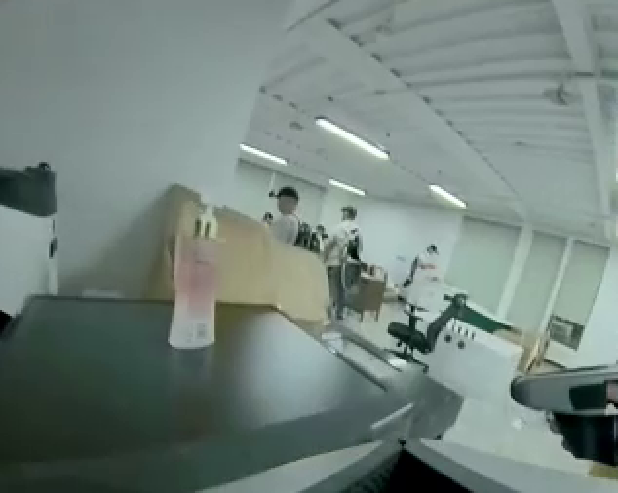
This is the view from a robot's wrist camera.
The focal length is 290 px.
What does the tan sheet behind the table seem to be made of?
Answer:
It seems to be made of cardboard.
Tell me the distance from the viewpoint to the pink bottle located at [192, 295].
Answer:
0.48 m
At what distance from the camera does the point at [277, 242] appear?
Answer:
1.02 m
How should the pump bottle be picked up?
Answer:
Grip its body upright, avoiding the pump.
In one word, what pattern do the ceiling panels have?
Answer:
Ridged
